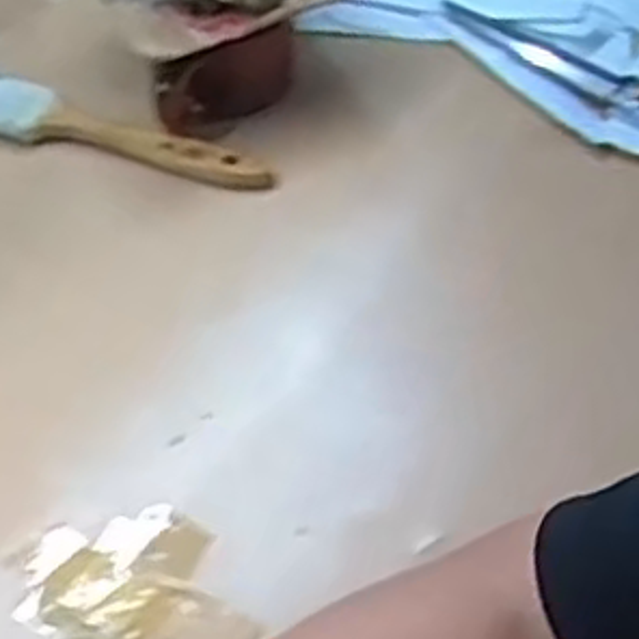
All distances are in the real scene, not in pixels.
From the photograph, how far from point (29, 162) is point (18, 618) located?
25.0 cm

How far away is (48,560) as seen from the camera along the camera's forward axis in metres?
0.51

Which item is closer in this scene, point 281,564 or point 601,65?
point 281,564

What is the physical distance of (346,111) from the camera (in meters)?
0.66

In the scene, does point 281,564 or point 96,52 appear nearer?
point 281,564

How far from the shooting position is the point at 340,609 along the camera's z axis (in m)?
0.30

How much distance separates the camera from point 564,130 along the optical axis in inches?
25.71

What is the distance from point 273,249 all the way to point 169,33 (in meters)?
0.11

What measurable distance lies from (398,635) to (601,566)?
1.94 inches

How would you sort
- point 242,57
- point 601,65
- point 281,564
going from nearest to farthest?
point 281,564 < point 242,57 < point 601,65

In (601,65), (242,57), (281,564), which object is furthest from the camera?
(601,65)

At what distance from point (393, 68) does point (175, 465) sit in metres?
0.27

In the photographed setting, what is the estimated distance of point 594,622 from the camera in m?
0.27

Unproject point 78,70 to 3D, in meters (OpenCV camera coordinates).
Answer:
(-0.120, -0.124, 0.645)

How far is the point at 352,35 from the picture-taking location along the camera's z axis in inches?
27.99

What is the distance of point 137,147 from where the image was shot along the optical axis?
64.5 cm

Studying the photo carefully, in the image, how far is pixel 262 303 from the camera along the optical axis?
0.60 metres

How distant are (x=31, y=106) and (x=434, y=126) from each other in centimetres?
20.9

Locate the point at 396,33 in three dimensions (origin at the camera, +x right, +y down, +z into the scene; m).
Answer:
(0.044, -0.160, 0.719)

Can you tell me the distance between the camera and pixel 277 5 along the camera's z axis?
60.8 cm

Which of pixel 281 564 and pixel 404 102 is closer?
pixel 281 564

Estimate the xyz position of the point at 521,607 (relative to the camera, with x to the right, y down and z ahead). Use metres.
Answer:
(0.047, 0.066, 0.281)

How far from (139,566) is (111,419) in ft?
0.25
